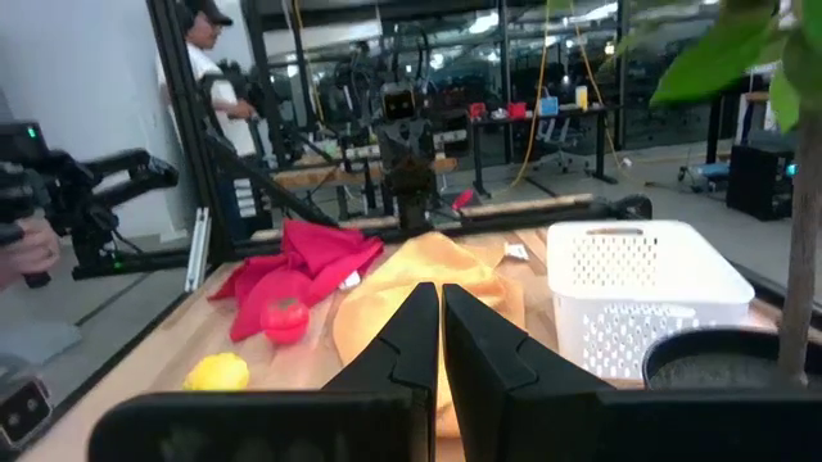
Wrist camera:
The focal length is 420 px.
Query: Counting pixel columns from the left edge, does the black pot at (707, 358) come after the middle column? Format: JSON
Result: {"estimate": "yes"}
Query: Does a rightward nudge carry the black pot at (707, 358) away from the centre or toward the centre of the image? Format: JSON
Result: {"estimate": "away from the centre"}
